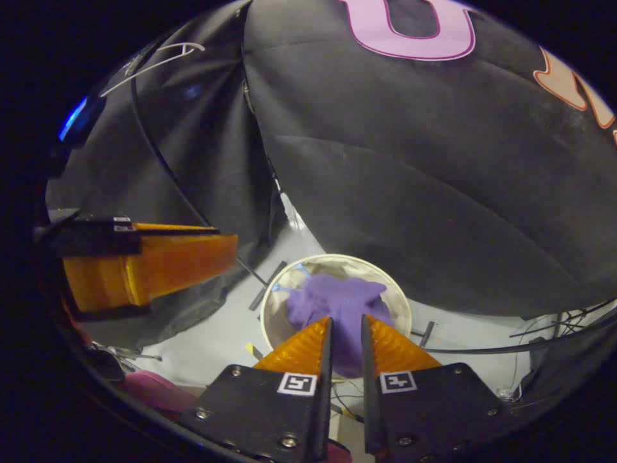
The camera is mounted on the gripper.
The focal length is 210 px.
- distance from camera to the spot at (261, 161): 80.9 cm
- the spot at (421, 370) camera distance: 5.6 cm
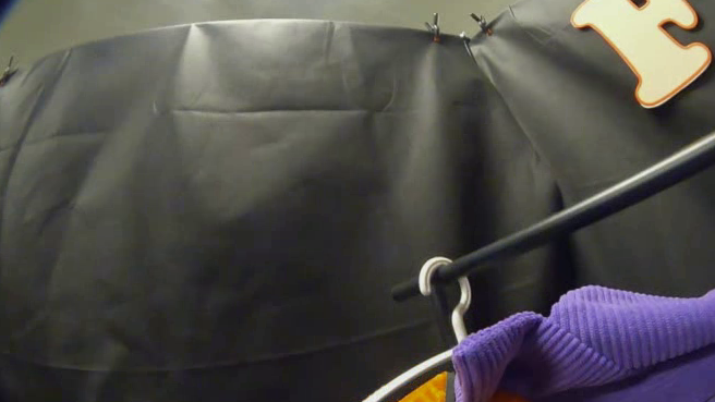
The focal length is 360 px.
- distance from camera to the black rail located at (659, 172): 12.8 cm
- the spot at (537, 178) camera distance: 55.4 cm
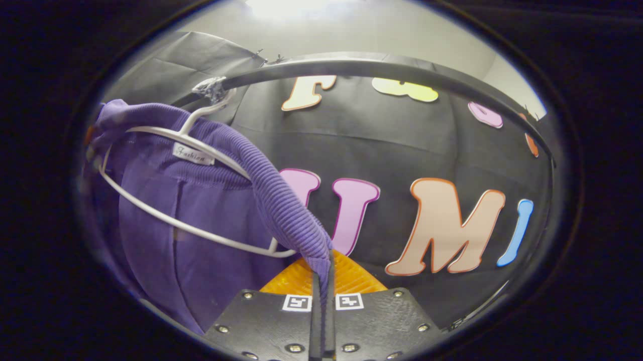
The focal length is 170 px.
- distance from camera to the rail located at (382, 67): 8.2 cm
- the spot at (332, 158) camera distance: 43.5 cm
